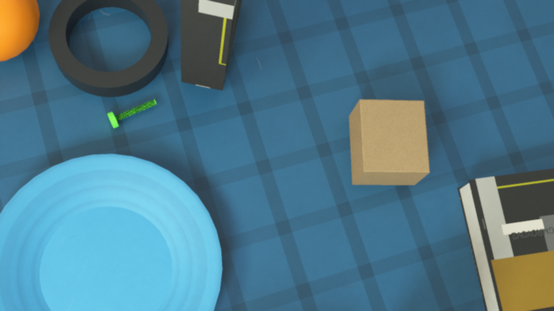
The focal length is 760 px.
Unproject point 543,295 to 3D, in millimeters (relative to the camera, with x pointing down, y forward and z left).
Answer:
(122, 660, -231)

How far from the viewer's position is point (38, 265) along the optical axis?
0.642 meters

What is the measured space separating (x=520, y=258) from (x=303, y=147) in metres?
0.216

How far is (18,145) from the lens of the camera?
673 mm

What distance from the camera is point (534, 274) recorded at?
2.180 feet

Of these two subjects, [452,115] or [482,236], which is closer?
[482,236]

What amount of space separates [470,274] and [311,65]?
24.3 centimetres

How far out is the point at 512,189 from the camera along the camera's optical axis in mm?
684

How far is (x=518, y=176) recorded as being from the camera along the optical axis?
68.9cm

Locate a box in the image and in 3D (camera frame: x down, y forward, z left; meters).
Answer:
[388, 142], at (-0.011, 0.663, -0.097)

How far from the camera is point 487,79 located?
74.6 centimetres

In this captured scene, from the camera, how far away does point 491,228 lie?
67.2 centimetres

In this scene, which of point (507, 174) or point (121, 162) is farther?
point (507, 174)

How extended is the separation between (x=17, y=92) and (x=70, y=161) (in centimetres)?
9.2

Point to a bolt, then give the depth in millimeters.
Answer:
[129,112], 684 millimeters

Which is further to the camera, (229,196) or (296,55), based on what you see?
(296,55)

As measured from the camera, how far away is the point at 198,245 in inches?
25.65

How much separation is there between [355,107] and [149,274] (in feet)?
0.769

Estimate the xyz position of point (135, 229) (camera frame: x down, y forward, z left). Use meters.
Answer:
(0.064, 0.661, 0.123)
